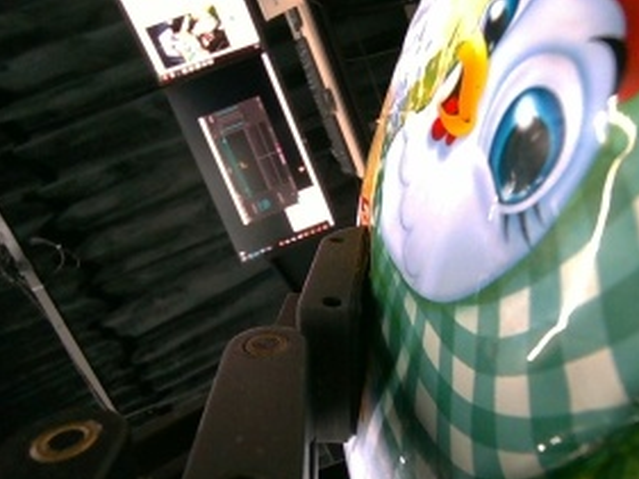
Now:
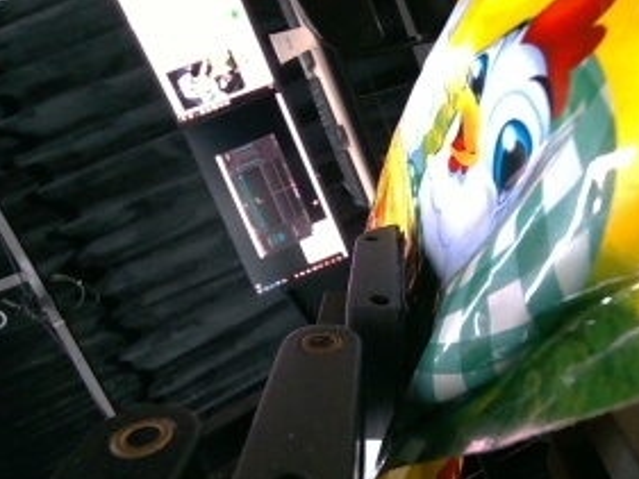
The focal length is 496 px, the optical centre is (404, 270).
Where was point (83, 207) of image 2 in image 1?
[61, 169]
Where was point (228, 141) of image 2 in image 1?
[212, 103]
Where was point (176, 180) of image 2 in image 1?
[158, 143]
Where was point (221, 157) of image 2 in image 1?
[204, 120]
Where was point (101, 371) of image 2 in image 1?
[82, 337]
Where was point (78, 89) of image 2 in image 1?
[54, 43]
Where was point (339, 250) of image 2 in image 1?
[326, 219]
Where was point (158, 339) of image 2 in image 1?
[140, 306]
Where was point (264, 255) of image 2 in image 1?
[249, 222]
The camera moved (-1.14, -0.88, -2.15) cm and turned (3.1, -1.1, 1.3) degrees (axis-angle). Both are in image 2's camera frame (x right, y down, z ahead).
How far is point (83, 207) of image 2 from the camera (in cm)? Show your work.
Match in image 1: (61, 169)
Lens distortion: small
Without the rotation = (61, 169) rotated by (-3.1, 1.1, -1.3) degrees = (76, 205)
Shift in x = 76 - 83 = -7 px, too small to triangulate
Depth by eye ~ 196.4 cm
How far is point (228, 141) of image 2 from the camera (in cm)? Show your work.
Match in image 1: (212, 103)
Lens distortion: small
Without the rotation = (212, 103) rotated by (-3.1, 1.1, -1.3) degrees = (223, 138)
Shift in x = 223 - 228 = -5 px, too small to triangulate
Depth by eye ~ 161.9 cm
